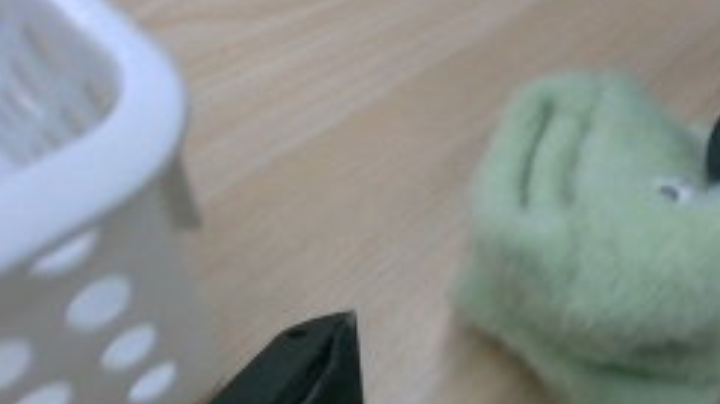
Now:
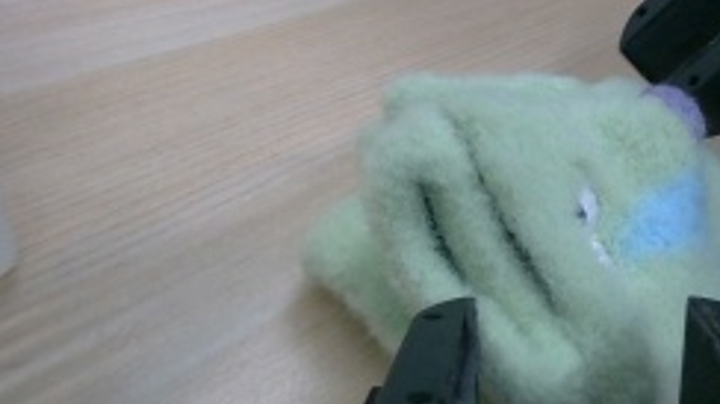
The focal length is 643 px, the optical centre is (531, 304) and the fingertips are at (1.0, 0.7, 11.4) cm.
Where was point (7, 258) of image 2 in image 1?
[216, 370]
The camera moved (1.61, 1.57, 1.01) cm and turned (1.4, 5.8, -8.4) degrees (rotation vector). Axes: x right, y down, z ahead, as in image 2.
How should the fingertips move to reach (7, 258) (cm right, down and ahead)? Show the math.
Same point in image 1: (216, 370)
Lens distortion: small
With the camera's turn undone = (216, 370) rotated by (-1.4, -5.8, 8.4) degrees = (122, 336)
Disparity in x = 122 - 7 = 115 px
Pixels from centre = 122 - 531 = -409 px
Depth = (focal length * move right - pixels from centre * move ahead) / disparity = (643 * 1.61 - (-409) * 1.01) / 115 = (1035.23 - (-413.09)) / 115 = 1448.32 / 115 = 12.6 cm
Right of the camera = (x - centre x) * depth / focal length = (7 - 531) * 12.6 / 643 = -10.3 cm
Down from the camera = (y - centre y) * depth / focal length = (258 - 304) * 12.6 / 643 = -0.9 cm
From the fingertips = (right, down, depth) - fingertips = (-10.3, -0.9, 12.6) - (1.0, 0.7, 11.4) = (-11.3, -1.6, 1.2) cm
Would the fingertips close on that exact spot? no
